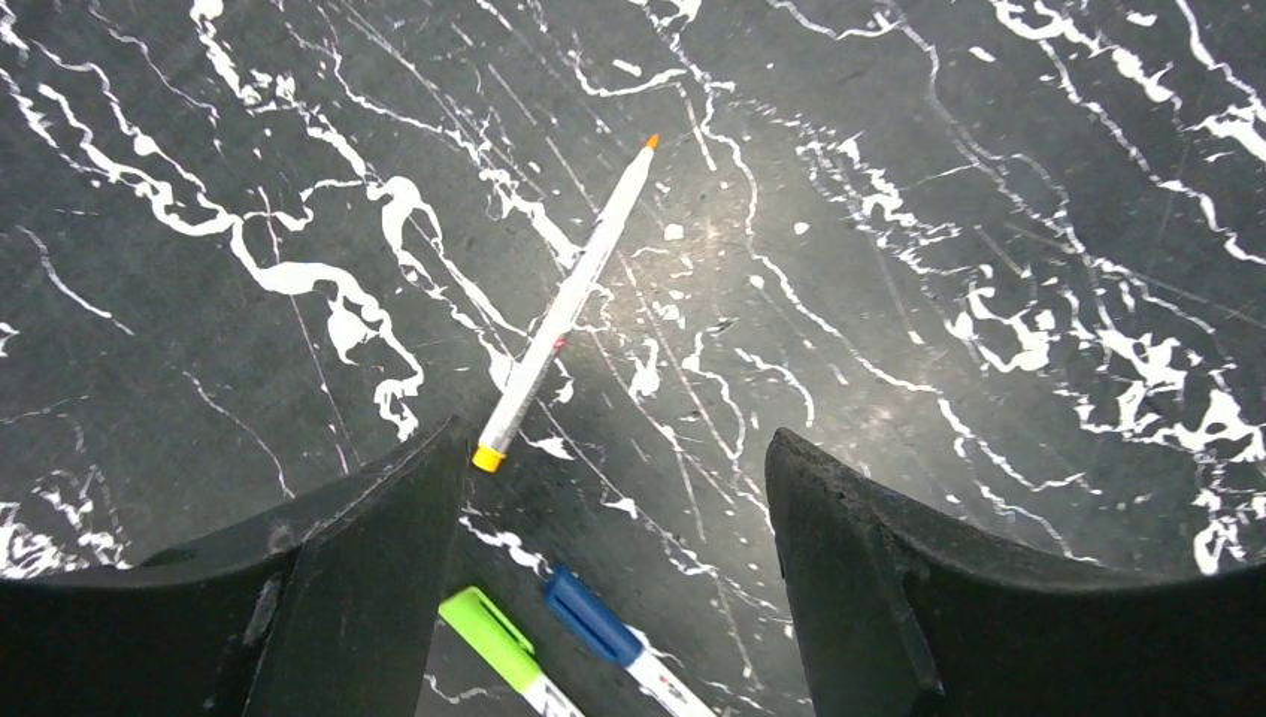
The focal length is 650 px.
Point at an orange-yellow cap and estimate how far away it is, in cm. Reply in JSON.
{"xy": [490, 456], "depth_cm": 22.5}
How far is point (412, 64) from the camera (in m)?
0.236
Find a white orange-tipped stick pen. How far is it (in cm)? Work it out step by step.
Position in the image: (524, 380)
Edge pixels: (479, 466), (657, 136)
Size in pixels = sqrt((657 - 479)**2 + (466 - 136)**2) = 375 px
Actual size ~ 13.5 cm
Distance from the camera = focal length * actual size / size in pixels = 650 * 13.5 / 375 = 23.4 cm
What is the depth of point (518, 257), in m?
0.236
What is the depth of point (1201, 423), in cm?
25.2
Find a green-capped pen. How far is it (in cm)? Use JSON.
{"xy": [472, 616], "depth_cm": 22.1}
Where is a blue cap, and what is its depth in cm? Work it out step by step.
Position in the image: (578, 608)
Edge pixels: (551, 581), (632, 662)
Size in pixels = sqrt((632 - 551)**2 + (662 - 581)**2) = 115 px
Actual size ~ 4.1 cm
Distance from the camera = focal length * actual size / size in pixels = 650 * 4.1 / 115 = 23.2 cm
